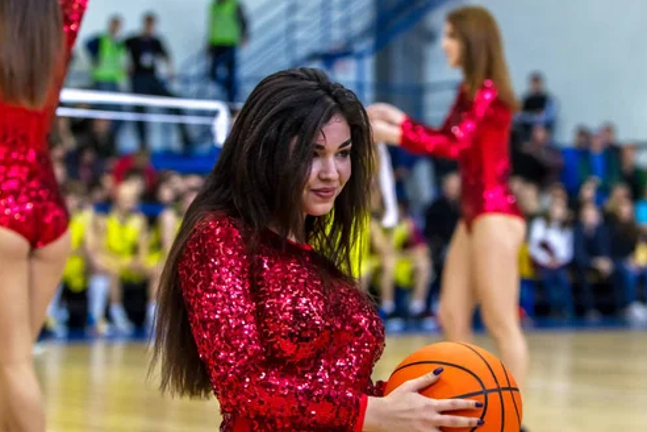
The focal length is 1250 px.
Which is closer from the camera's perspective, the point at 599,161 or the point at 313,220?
the point at 313,220

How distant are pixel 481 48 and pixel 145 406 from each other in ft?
8.89

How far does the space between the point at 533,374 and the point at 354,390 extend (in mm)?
6251

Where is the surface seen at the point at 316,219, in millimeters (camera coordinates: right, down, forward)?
(-15, 7, 2639)

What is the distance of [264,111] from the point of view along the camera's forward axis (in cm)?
239

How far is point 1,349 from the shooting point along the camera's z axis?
3637 mm

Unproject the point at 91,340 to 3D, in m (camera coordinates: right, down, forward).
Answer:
(-1.99, 1.06, 10.70)

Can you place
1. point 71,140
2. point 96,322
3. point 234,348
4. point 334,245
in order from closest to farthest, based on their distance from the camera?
point 234,348, point 334,245, point 96,322, point 71,140

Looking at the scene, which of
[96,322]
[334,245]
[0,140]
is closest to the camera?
[334,245]

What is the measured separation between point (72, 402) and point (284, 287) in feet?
15.2

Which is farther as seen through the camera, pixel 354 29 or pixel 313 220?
pixel 354 29

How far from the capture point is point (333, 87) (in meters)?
2.45

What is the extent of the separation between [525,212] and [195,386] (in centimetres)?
1095

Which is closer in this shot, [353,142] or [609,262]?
[353,142]

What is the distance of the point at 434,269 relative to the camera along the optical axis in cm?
1312

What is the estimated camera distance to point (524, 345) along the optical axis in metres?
5.22

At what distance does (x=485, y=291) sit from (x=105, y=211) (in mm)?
7016

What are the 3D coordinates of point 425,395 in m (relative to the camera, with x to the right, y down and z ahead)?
(0.19, 0.34, 2.34)

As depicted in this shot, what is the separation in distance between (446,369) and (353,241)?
402 mm

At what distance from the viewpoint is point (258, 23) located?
18.5m

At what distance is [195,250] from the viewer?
2.34 meters

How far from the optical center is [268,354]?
7.71 feet

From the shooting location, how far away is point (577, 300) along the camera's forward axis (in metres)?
14.0
